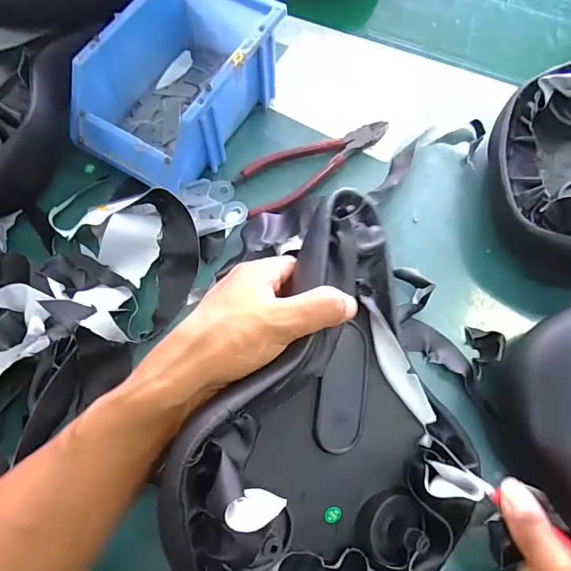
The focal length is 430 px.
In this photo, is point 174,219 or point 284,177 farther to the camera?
point 284,177

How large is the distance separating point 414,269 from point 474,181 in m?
0.12

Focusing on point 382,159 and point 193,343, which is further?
point 382,159

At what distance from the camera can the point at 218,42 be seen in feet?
1.45

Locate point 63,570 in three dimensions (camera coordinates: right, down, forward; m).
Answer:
(-0.115, 0.148, 0.211)

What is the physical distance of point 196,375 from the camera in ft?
0.70

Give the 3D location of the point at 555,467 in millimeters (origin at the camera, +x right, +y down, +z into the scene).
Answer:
(169, 114, 271)

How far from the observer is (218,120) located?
0.37 metres

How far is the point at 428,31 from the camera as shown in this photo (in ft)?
1.61

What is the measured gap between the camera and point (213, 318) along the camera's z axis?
222 millimetres

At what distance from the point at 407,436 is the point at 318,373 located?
72 millimetres

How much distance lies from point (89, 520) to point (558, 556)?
0.747 ft

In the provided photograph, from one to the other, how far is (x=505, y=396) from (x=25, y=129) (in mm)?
407

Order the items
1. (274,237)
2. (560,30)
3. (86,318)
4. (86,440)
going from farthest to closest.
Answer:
1. (560,30)
2. (274,237)
3. (86,318)
4. (86,440)

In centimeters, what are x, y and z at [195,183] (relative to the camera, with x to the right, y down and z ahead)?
(-8.2, -9.2, 39.8)

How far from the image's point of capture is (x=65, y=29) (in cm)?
40.1

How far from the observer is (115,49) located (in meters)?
0.39

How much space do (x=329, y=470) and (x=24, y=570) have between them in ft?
0.53

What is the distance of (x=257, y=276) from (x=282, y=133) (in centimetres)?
24.1

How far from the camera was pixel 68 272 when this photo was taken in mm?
353

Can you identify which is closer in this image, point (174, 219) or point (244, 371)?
point (244, 371)

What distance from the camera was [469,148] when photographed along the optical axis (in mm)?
416

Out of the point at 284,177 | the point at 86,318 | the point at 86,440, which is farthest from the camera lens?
the point at 284,177
